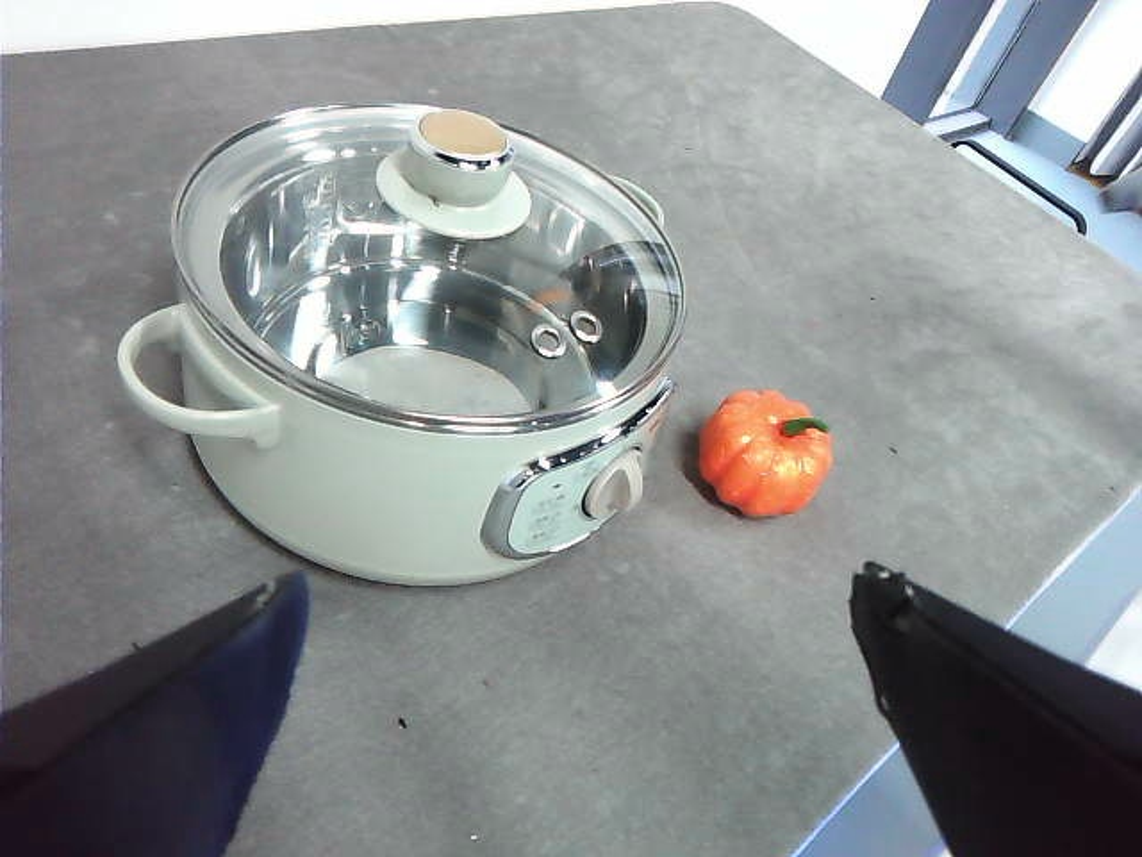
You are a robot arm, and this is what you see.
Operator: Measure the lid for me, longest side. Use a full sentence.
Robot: The true length of the lid, not its pixel size, is 240 mm.
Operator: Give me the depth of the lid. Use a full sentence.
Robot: Looking through the camera, the lid is about 493 mm away.
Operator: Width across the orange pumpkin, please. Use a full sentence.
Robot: The breadth of the orange pumpkin is about 76 mm.
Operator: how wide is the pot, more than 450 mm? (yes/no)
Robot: no
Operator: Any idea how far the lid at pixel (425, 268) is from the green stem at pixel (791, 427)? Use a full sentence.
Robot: The straight-line distance between the lid at pixel (425, 268) and the green stem at pixel (791, 427) is 241 mm.
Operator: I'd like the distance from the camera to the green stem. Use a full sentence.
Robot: In camera coordinates, the green stem has a depth of 484 mm.
